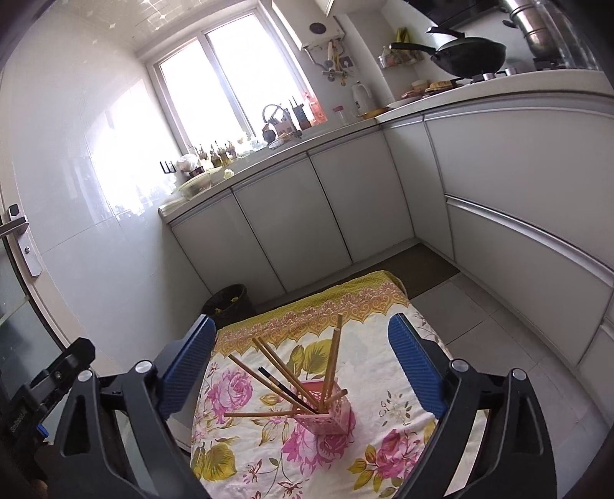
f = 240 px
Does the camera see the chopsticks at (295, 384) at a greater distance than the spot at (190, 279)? No
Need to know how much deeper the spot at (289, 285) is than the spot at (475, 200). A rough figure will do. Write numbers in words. Seventy centimetres
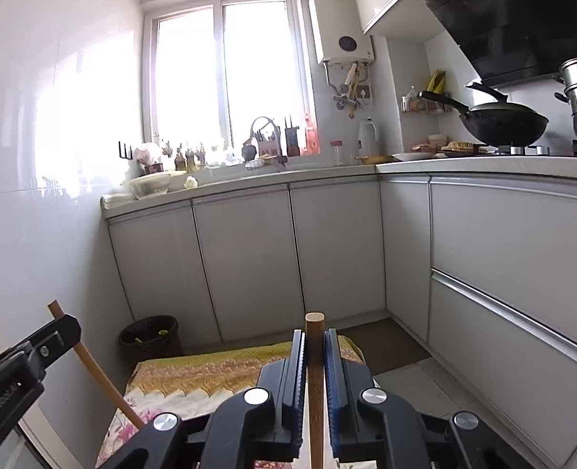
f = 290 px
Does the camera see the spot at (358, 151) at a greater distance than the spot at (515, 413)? Yes
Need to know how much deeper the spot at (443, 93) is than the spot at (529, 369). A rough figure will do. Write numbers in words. Eighty-seven centimetres
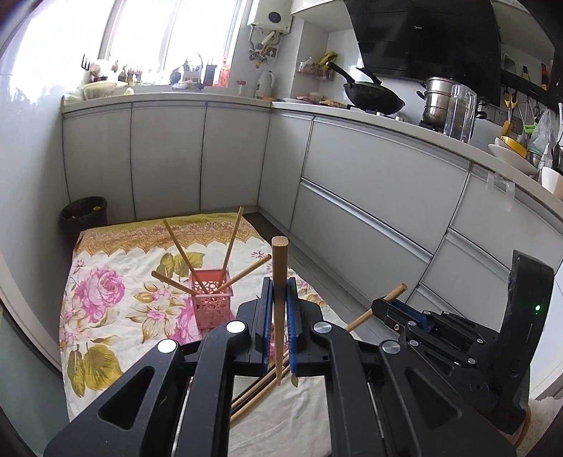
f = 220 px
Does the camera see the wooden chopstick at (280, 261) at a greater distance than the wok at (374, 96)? No
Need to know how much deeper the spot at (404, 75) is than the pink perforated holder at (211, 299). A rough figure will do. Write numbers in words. Fifty-five centimetres
